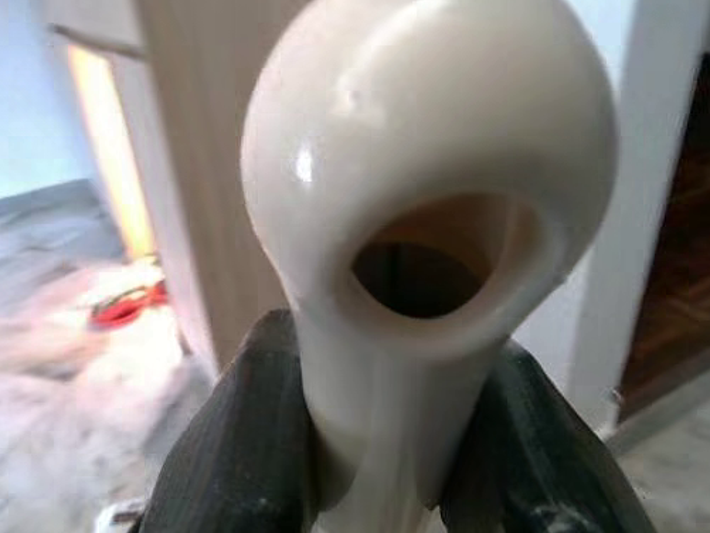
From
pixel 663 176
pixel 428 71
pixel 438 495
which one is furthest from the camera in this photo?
pixel 663 176

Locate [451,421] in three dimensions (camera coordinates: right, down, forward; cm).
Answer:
(1.1, 1.8, 6.5)

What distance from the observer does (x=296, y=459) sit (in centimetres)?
6.1

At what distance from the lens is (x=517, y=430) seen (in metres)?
0.06

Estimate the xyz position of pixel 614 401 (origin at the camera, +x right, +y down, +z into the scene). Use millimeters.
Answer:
(443, 232, 988)

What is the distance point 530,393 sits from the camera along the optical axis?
0.07m

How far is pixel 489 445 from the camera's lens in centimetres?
6.4

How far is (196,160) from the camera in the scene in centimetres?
91.8

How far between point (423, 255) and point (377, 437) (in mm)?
21

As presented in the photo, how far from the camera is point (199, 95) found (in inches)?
35.17

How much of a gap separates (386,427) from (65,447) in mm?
1313

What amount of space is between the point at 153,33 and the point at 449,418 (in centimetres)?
91.6

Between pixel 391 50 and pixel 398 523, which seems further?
pixel 398 523

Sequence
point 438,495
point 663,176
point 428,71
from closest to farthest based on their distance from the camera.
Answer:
point 428,71, point 438,495, point 663,176

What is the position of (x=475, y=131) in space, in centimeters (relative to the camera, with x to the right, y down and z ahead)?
(1.2, -1.3, 5.8)

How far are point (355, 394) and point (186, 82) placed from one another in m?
0.91

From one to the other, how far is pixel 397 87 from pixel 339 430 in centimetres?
3.8

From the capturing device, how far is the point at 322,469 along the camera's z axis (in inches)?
2.86

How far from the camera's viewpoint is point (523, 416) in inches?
2.54

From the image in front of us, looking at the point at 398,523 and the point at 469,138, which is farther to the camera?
the point at 398,523

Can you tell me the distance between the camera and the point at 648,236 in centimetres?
85.9

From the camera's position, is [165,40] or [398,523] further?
[165,40]
